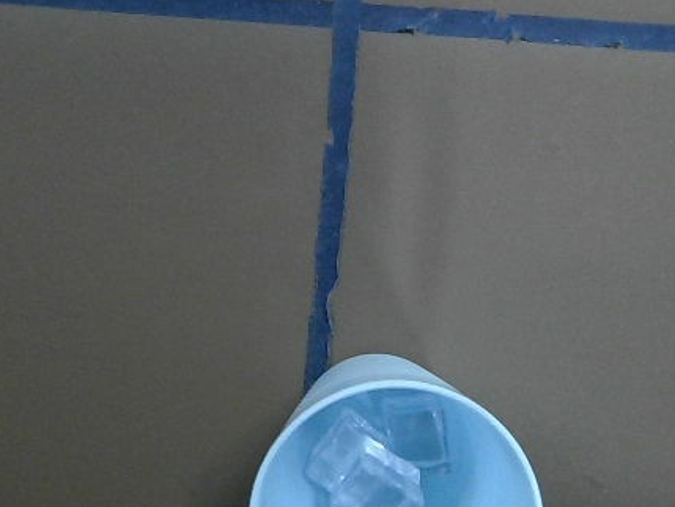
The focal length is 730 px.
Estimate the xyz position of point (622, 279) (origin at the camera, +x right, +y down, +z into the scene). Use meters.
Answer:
(0.104, 0.009, 0.269)

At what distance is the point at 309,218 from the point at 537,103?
92 millimetres

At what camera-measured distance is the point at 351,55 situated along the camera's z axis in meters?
0.262

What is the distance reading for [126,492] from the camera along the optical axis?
273 mm

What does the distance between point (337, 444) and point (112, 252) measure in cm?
10.8

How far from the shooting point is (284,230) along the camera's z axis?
0.266m

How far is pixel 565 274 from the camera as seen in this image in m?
0.268

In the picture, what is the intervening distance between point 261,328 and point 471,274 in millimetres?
79

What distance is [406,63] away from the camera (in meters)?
0.262

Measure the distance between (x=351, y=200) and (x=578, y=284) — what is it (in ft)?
0.289

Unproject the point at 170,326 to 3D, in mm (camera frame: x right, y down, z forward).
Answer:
(-62, 27, 269)

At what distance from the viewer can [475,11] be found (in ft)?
0.857

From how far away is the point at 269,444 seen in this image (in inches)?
10.72

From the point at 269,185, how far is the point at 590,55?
125 millimetres

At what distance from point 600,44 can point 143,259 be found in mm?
183

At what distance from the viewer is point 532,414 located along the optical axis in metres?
0.272

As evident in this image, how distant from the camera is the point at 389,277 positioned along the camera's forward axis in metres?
0.268

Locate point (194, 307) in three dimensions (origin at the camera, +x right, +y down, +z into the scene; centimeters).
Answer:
(-5.3, 2.0, 26.8)
